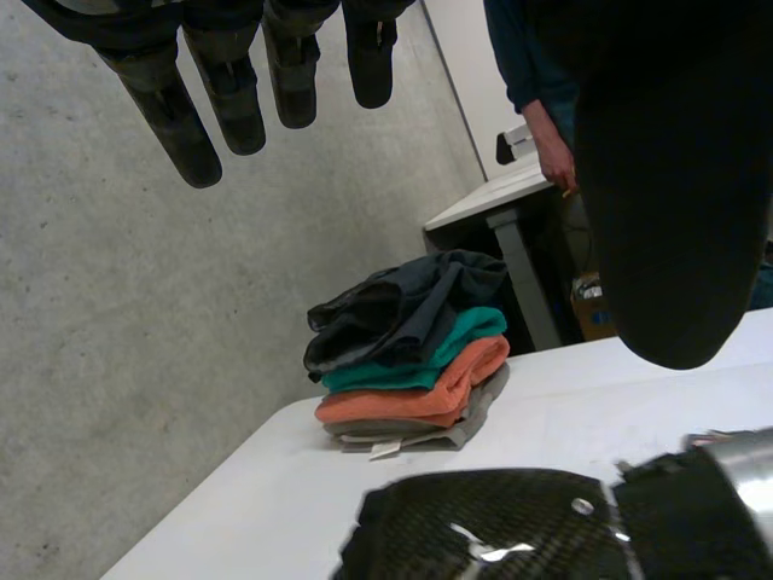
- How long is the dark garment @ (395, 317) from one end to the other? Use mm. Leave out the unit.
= 267
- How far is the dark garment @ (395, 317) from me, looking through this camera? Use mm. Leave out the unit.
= 554
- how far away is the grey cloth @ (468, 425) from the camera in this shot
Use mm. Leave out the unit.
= 551
